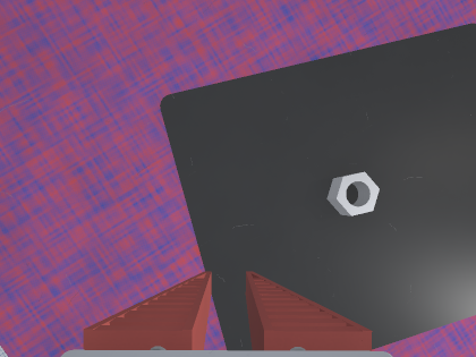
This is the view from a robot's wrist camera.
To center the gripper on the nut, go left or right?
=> It's right for the nut.
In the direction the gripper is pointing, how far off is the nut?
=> Estimated 0.121 m.
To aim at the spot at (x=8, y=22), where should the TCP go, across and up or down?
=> Adjust 0.206 m left and 0.207 m up.
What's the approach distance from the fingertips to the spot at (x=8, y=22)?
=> Approx. 0.112 m.
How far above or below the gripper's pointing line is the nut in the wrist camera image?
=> Shift 0.051 m up to line up.
